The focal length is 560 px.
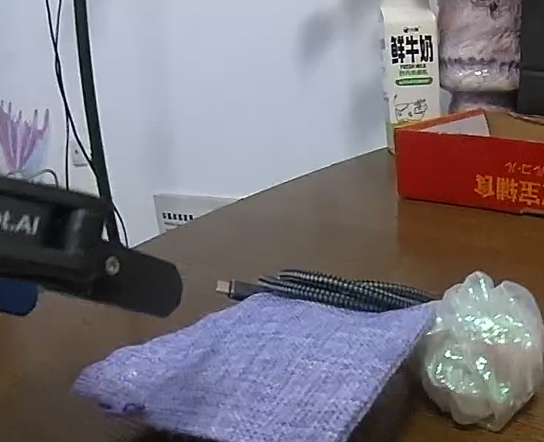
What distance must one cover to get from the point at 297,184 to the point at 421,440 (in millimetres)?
477

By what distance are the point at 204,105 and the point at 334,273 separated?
957 millimetres

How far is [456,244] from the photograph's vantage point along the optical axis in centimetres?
41.9

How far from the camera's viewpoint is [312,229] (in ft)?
1.633

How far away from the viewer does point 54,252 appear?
0.125m

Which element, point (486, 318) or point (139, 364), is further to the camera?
point (139, 364)

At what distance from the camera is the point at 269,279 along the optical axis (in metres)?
0.278

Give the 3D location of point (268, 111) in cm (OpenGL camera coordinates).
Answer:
(-1.4, 22.9, -115.5)

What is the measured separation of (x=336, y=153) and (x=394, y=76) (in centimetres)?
32.9

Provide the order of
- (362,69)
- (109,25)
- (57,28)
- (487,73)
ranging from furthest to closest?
(57,28) > (109,25) > (362,69) > (487,73)

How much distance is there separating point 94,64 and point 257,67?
2.068 ft

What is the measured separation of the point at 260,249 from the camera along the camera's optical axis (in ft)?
1.514

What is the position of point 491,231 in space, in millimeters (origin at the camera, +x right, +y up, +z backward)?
(181, -5, -439)

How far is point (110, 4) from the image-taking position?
1410mm

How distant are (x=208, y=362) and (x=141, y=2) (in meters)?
1.311

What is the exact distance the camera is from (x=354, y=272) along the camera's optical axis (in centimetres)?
38.7

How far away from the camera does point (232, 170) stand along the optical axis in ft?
4.178

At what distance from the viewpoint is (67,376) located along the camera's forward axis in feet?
1.011

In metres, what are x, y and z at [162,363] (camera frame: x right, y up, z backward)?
(-0.049, -0.060, -0.235)

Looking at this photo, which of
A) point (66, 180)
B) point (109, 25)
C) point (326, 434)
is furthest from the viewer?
point (66, 180)

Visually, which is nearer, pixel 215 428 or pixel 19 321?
pixel 215 428

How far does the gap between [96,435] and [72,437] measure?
14mm

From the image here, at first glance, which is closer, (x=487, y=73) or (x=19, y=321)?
(x=19, y=321)
